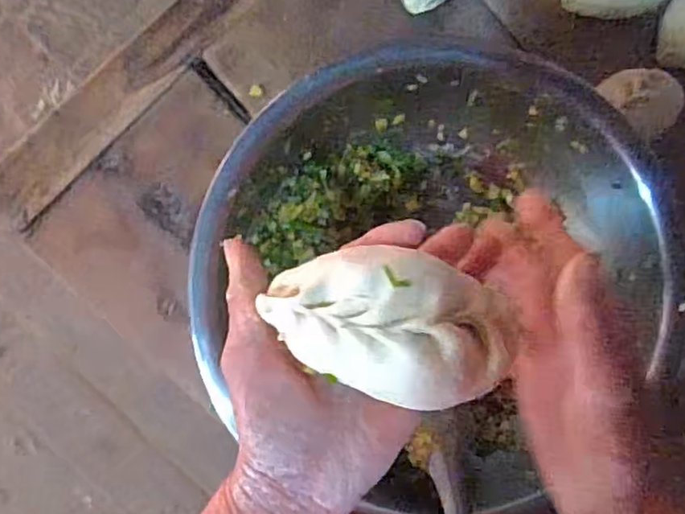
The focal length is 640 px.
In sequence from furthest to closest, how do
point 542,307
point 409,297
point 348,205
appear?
point 542,307 → point 348,205 → point 409,297

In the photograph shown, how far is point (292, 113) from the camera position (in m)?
0.437

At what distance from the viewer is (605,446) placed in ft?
0.793

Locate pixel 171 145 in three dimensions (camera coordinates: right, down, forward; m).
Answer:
(-0.134, -0.087, 0.521)

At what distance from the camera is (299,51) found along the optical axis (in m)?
0.531

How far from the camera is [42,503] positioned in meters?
1.107

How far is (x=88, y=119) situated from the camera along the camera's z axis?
0.514 metres

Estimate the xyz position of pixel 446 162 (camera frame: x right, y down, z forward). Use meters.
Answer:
(0.088, -0.077, 0.530)

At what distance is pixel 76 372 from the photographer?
1.133 metres

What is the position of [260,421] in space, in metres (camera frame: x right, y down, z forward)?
(-0.034, 0.069, 0.267)

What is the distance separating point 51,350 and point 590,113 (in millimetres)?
991

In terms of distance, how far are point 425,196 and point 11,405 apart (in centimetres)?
91.4

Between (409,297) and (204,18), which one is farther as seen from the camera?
(204,18)

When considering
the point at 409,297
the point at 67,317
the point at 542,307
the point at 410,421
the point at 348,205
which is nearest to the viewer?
the point at 409,297

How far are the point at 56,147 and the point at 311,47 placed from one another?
0.215 m

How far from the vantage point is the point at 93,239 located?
20.69 inches

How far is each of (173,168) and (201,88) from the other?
2.63 inches

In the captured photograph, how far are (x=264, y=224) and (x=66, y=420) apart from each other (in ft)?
2.721

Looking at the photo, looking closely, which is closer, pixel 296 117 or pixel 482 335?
pixel 482 335

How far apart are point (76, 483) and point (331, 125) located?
0.928m

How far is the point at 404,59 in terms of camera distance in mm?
447

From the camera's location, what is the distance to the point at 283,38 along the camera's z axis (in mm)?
529

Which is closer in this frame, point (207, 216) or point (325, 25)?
point (207, 216)
